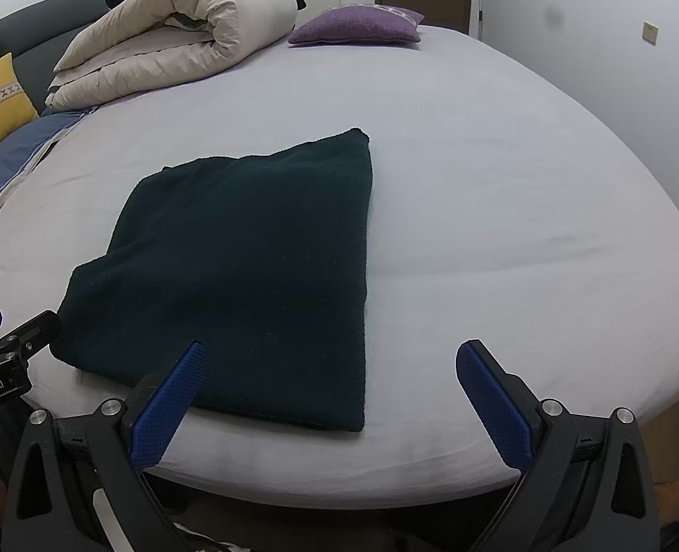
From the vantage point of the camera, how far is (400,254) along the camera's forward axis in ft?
0.79

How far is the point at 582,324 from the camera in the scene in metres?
0.19

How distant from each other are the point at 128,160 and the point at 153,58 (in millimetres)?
480

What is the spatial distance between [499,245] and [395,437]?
0.19m

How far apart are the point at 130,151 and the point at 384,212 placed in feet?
1.52

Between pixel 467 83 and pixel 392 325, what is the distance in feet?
2.02

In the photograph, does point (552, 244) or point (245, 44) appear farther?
point (245, 44)

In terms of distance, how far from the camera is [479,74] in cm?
58.7

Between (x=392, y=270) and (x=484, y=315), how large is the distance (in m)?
0.08

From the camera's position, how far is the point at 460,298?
21.3cm

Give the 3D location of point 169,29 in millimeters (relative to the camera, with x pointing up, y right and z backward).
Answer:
(716, -497, -563)

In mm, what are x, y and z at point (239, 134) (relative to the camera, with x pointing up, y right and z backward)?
(206, -146, -394)

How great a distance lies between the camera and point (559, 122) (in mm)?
456

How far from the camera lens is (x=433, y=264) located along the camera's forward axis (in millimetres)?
233

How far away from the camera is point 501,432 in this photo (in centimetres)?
7.5

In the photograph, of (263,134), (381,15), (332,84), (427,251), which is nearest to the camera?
(427,251)

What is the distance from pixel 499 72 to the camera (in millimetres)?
617

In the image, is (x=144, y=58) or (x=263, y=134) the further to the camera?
(x=144, y=58)

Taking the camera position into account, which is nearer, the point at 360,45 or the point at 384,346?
the point at 384,346

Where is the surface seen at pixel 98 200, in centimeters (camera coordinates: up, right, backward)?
(10.6, -34.8, -33.0)

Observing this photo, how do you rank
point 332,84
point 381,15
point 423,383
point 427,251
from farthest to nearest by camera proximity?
point 381,15 > point 332,84 > point 427,251 > point 423,383

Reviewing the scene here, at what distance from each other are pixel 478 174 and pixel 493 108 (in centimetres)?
27.7

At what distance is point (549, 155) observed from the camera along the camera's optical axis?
36.1cm
